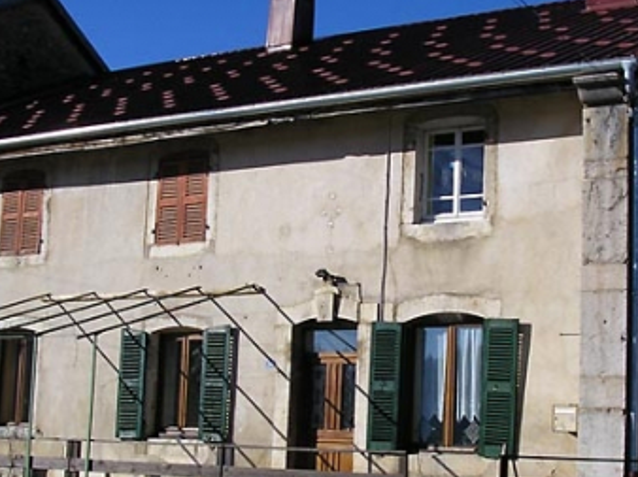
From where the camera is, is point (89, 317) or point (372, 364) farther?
point (89, 317)

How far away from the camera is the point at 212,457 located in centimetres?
1507

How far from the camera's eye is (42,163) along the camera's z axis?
17.4 m

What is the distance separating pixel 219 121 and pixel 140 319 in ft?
9.26

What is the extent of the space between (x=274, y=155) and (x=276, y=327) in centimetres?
218

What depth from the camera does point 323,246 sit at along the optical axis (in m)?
14.6

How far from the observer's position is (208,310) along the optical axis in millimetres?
15386

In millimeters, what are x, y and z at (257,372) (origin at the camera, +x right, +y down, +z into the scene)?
(-760, 1660, 14856)

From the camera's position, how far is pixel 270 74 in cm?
1756

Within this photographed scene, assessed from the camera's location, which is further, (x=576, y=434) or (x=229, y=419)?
(x=229, y=419)

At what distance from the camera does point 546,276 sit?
13048mm

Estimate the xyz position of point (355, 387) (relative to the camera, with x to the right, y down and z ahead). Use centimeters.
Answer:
(44, 177, 1420)

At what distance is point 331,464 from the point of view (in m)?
14.5

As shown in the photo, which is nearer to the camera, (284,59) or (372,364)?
(372,364)

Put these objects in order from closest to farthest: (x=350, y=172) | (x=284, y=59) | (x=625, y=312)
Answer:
(x=625, y=312) < (x=350, y=172) < (x=284, y=59)

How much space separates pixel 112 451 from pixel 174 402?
3.50 ft

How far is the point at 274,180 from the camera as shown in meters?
15.2

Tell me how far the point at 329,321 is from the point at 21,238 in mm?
5368

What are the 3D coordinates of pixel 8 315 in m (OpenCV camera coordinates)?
(-4.38, 1.10, 17.07)

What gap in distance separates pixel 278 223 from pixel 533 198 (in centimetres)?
338

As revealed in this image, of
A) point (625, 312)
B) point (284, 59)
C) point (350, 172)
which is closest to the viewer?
point (625, 312)

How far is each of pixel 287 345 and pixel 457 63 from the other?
398 cm

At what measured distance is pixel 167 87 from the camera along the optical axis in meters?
18.7
